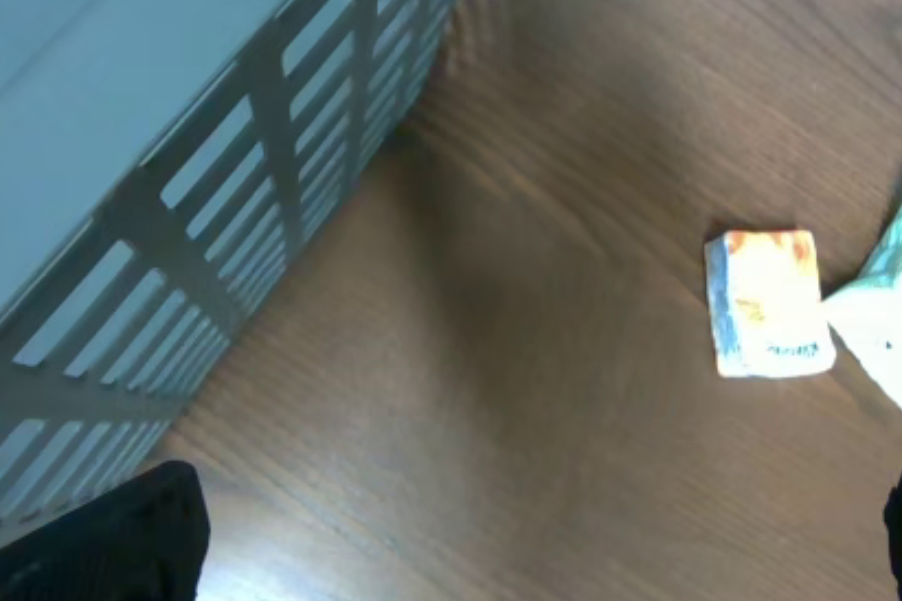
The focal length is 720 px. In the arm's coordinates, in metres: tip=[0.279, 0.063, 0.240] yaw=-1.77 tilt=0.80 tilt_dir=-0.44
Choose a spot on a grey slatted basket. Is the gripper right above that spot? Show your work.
Grey slatted basket: at (264, 137)
Where the gripper would land: (408, 489)
Offset right in the picture ≈ -0.051 m
Offset up in the picture ≈ 0.081 m
Picture right, in the arm's axes = (cos(yaw), sin(yaw)) = (cos(-1.77), sin(-1.77)) = (-0.198, -0.980)
Picture up, in the arm's axes = (-sin(yaw), cos(yaw)) = (0.980, -0.198)
Move = offset right · picture right + offset up · picture up = -0.051 · (-0.198, -0.980) + 0.081 · (0.980, -0.198) = (0.089, 0.034) m
Target = tip + move = (0.279, 0.063) + (0.089, 0.034) = (0.368, 0.097) m
Length of the move = √(0.089² + 0.034²) = 0.095 m
Lined up (within 0.02 m)? 0.095 ≥ 0.02, so no
